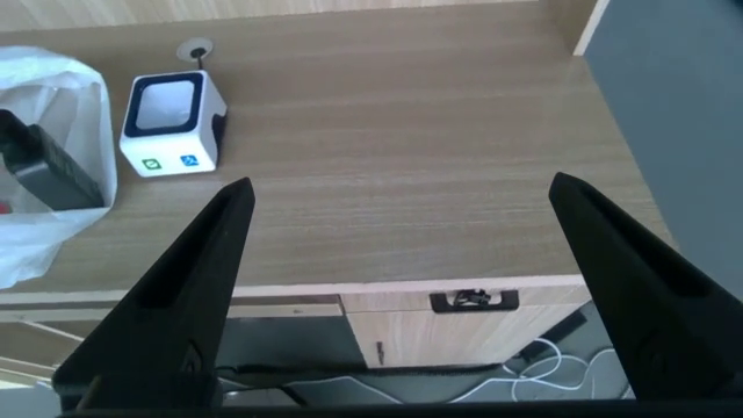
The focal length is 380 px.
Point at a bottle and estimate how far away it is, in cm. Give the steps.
Position in the image: (40, 164)
Endpoints: (22, 186), (60, 149)
Apparent size = sqrt((60 - 22)**2 + (186 - 149)**2) = 53 px
Real size ~ 5.1 cm
Distance from the camera = focal length * real size / apparent size = 380 * 5.1 / 53 = 36.6 cm
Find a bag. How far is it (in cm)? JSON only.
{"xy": [52, 87], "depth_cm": 52.2}
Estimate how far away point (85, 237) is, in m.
0.423
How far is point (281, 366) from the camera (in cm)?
101.6
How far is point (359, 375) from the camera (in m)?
1.059
